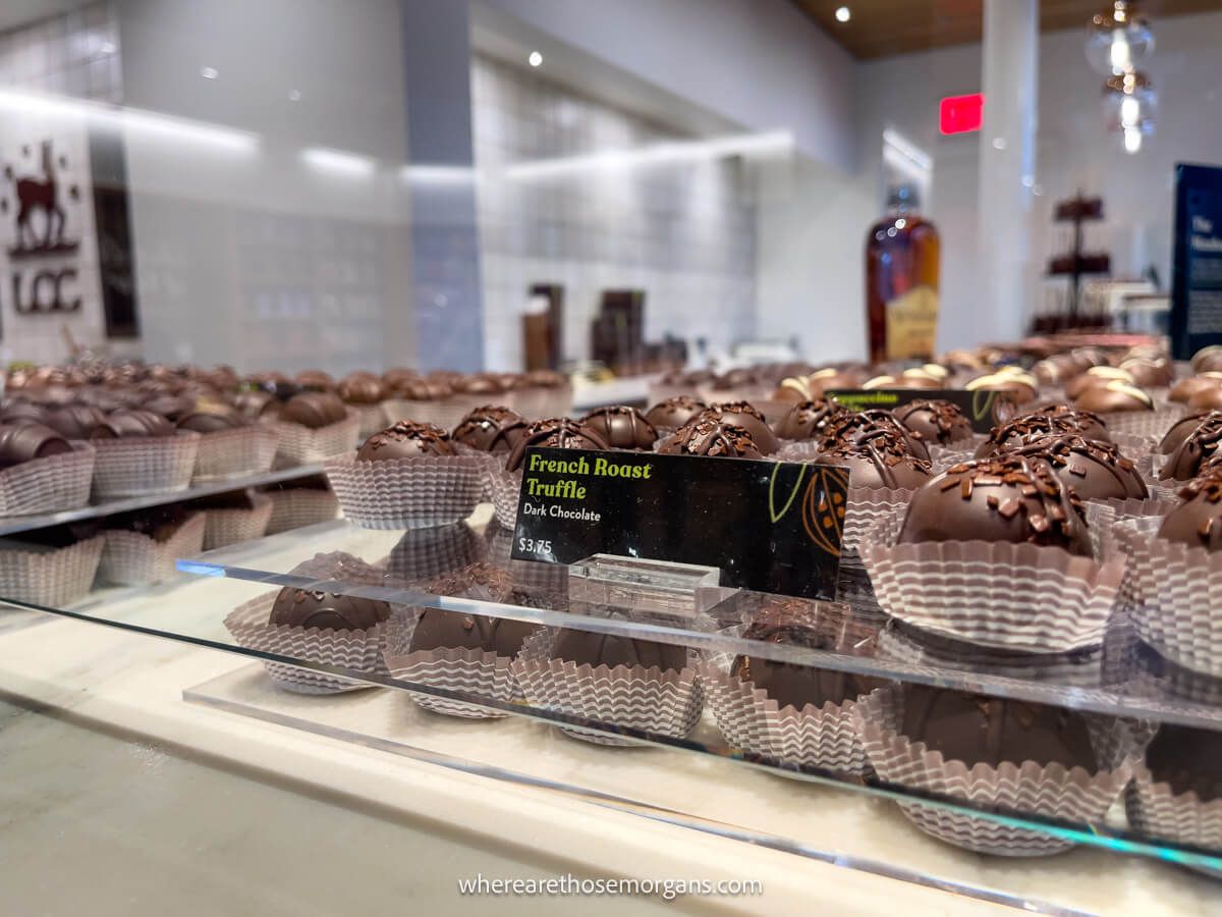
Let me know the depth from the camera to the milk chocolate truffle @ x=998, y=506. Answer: 26.0 centimeters.
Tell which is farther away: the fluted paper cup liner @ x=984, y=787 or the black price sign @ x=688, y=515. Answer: The black price sign.
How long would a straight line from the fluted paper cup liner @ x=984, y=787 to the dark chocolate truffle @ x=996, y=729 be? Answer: 1.3 centimeters.
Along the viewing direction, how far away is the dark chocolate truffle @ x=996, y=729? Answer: 24.9 centimeters.
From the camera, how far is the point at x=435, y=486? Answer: 38.6 centimeters.
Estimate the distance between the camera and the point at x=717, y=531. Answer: 27.6 centimeters.
